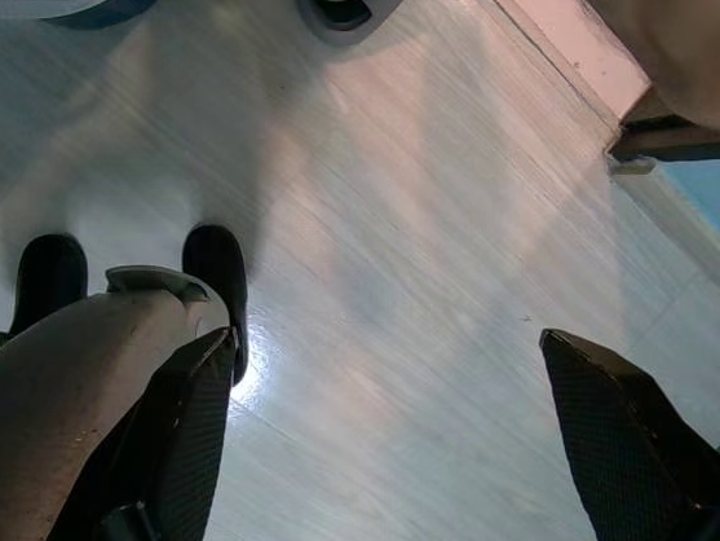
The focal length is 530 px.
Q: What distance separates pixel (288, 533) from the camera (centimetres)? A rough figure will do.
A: Roughly 68 centimetres from the viewpoint.
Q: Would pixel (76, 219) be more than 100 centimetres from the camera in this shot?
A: no
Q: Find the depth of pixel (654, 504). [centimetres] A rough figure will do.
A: Pixel (654, 504) sits about 7 centimetres away.
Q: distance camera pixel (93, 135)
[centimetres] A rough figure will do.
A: Somewhere near 56 centimetres.
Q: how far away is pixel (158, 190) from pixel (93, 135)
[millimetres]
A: Best guess: 87 millimetres.
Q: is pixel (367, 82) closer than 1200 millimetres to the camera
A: yes
